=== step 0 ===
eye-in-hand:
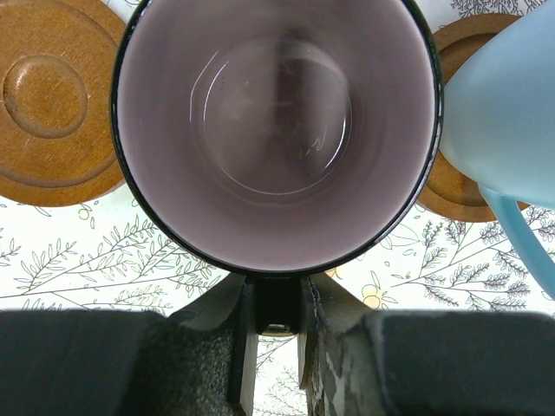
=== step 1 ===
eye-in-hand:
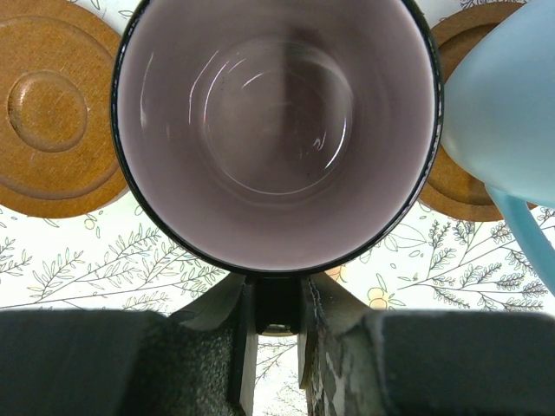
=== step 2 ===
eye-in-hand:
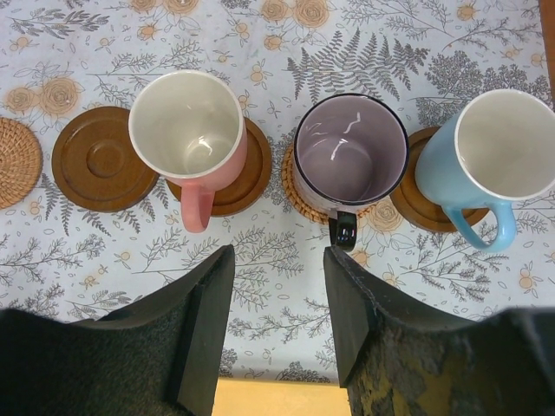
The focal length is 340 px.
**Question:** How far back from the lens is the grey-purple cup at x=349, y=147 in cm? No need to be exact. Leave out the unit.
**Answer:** 34

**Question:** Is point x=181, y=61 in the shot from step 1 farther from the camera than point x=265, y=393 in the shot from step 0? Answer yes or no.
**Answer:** no

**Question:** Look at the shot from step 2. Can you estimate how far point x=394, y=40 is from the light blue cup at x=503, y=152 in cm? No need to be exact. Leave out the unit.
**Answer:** 17

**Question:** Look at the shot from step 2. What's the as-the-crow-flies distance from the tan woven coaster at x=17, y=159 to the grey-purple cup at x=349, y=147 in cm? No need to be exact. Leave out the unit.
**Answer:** 34

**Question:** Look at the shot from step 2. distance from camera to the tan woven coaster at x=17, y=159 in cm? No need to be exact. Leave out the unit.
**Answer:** 34

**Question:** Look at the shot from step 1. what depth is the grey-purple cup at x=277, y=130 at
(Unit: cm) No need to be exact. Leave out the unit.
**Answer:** 13

